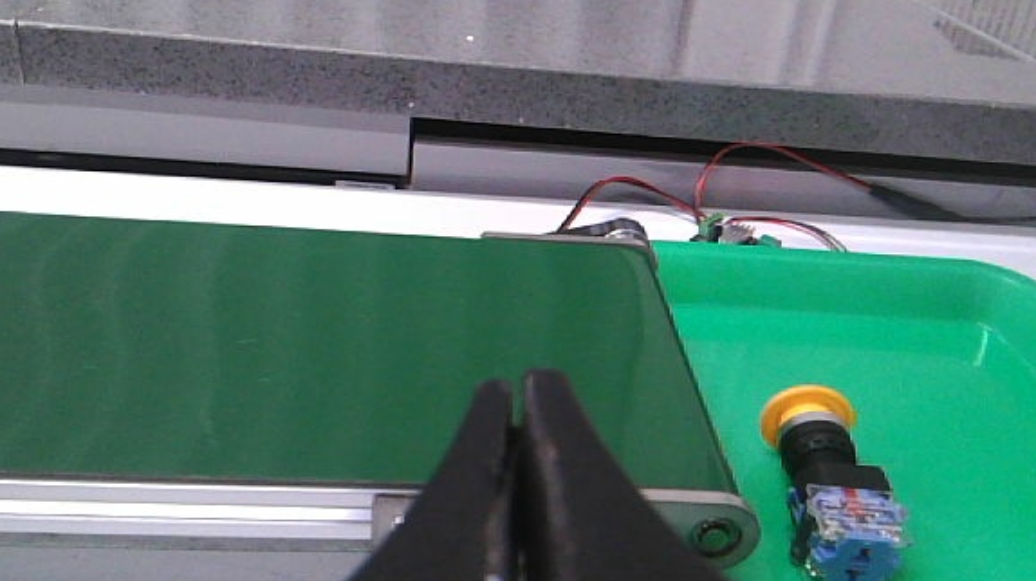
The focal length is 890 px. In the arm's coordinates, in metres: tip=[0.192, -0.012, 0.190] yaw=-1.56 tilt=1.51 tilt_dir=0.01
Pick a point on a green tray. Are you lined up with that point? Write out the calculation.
Green tray: at (971, 387)
Spot straight below the gripper: below the picture
Gap right in the picture ≈ 0.226 m
Gap up in the picture ≈ 0.272 m
Picture right, in the arm's axes = (cos(yaw), sin(yaw)) = (cos(-1.56), sin(-1.56)) = (0.011, -1.000)
Picture up, in the arm's axes = (-sin(yaw), cos(yaw)) = (1.000, 0.011)
Move = gap right * picture right + gap up * picture up = 0.226 * (0.011, -1.000) + 0.272 * (1.000, 0.011) = (0.274, -0.223) m
Goal = tip + move = (0.192, -0.012) + (0.274, -0.223) = (0.466, -0.235) m
Distance to move = sqrt(0.274^2 + (-0.223)^2) = 0.353 m
Lined up (within 0.02 m)? 0.353 >= 0.02, so no
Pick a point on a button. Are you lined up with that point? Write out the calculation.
Button: at (834, 491)
Spot straight below the gripper: below the picture
Gap right in the picture ≈ 0.119 m
Gap up in the picture ≈ 0.162 m
Picture right, in the arm's axes = (cos(yaw), sin(yaw)) = (cos(-1.56), sin(-1.56)) = (0.011, -1.000)
Picture up, in the arm's axes = (-sin(yaw), cos(yaw)) = (1.000, 0.011)
Move = gap right * picture right + gap up * picture up = 0.119 * (0.011, -1.000) + 0.162 * (1.000, 0.011) = (0.163, -0.117) m
Goal = tip + move = (0.192, -0.012) + (0.163, -0.117) = (0.355, -0.129) m
Distance to move = sqrt(0.163^2 + (-0.117)^2) = 0.201 m
Lined up (within 0.02 m)? 0.201 >= 0.02, so no
